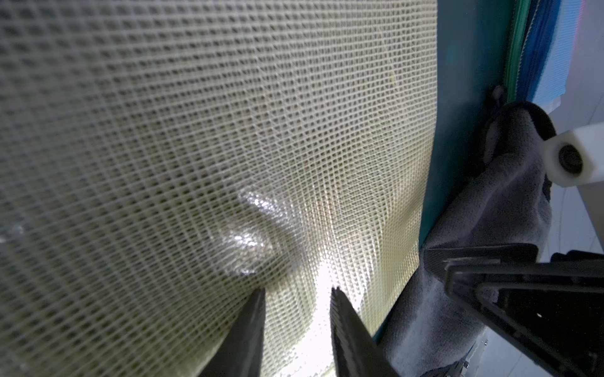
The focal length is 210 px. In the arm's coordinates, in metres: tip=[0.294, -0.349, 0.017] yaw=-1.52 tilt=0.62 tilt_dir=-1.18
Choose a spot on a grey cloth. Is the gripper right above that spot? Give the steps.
Grey cloth: at (500, 211)
Spot straight below the gripper: (291, 292)
Gap right in the picture ≈ 0.207 m
Gap up in the picture ≈ 0.000 m
Picture right, in the arm's axes = (cos(yaw), sin(yaw)) = (cos(-1.52), sin(-1.52)) = (0.051, -0.999)
Picture up, in the arm's axes = (-sin(yaw), cos(yaw)) = (0.999, 0.051)
Move = gap right · picture right + gap up · picture up = 0.207 · (0.051, -0.999) + 0.000 · (0.999, 0.051) = (0.011, -0.207) m
Goal = tip + move = (0.294, -0.349) + (0.011, -0.207) = (0.305, -0.556) m
Distance to move = √(0.011² + (-0.207)²) = 0.207 m
Lined up (within 0.02 m)? 0.207 ≥ 0.02, so no
